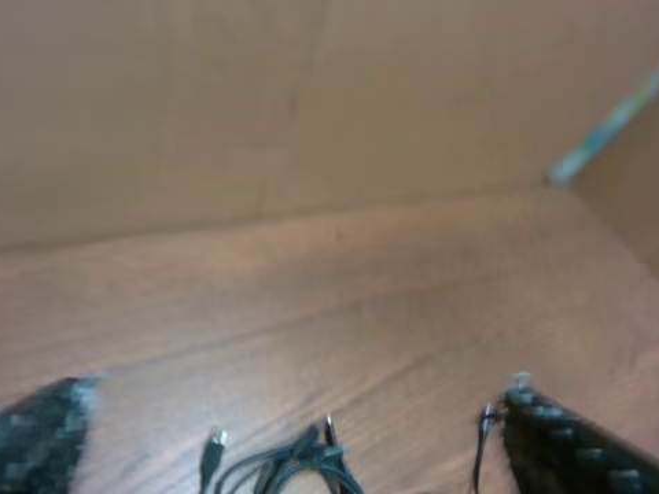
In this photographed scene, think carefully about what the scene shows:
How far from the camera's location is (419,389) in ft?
1.797

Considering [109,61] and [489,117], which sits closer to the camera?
[109,61]

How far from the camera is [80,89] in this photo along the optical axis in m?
0.376

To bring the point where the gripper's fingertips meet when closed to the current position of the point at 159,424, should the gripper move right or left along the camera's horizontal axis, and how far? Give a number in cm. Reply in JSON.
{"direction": "left", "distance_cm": 15.6}

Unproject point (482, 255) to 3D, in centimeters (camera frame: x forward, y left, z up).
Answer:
(75.5, -25.2, -1.5)

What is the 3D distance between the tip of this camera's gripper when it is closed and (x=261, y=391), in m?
0.404

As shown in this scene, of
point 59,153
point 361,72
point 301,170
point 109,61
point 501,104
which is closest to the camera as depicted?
point 109,61

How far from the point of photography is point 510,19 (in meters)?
0.552

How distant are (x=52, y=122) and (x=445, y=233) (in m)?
0.585

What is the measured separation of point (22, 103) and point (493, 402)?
0.605m

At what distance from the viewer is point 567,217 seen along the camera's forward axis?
934 millimetres

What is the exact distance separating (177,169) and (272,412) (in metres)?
0.286

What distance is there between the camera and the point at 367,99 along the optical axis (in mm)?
547

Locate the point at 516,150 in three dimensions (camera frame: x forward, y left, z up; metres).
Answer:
(0.821, -0.335, 0.174)

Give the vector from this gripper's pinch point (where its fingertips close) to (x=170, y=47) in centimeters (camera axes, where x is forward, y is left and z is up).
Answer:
(29.1, 13.4, 21.1)

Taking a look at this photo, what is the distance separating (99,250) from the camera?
1.674 feet

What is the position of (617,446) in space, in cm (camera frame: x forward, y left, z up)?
(7.0, -4.3, -3.0)

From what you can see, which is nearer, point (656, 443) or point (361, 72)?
point (361, 72)

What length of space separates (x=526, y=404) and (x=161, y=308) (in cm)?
46.5

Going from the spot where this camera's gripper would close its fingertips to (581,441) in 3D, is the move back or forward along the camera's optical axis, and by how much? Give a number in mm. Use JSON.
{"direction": "back", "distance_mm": 22}

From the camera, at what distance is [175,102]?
42.9cm

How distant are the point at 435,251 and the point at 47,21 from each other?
0.579 m

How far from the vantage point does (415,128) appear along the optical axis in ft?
2.084

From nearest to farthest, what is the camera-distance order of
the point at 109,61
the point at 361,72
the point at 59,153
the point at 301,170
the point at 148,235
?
the point at 109,61
the point at 59,153
the point at 361,72
the point at 148,235
the point at 301,170

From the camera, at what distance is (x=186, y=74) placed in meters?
0.412

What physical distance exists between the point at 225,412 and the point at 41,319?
0.695 feet

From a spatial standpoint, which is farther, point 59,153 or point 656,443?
point 656,443
